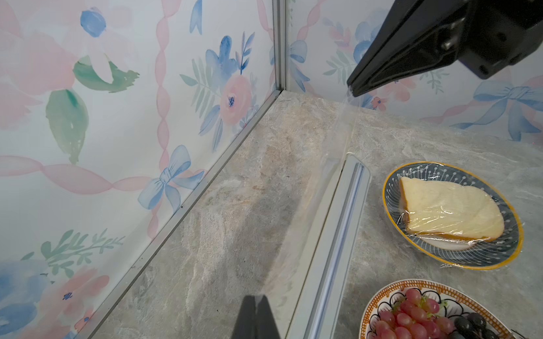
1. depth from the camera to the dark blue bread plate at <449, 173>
Roughly 46.7 centimeters.
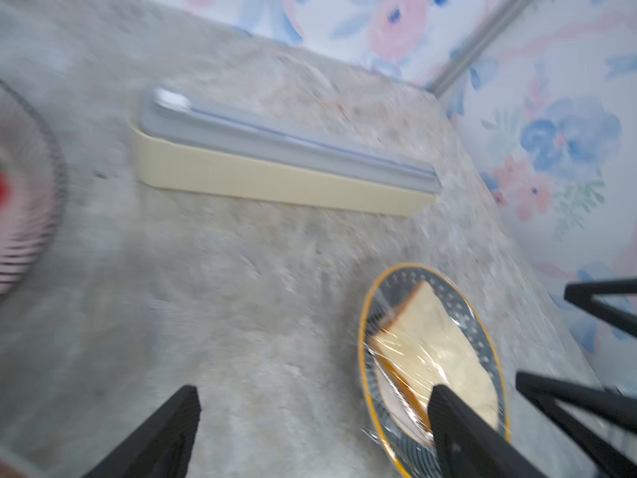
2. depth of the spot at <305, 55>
Roughly 45.2 centimeters.
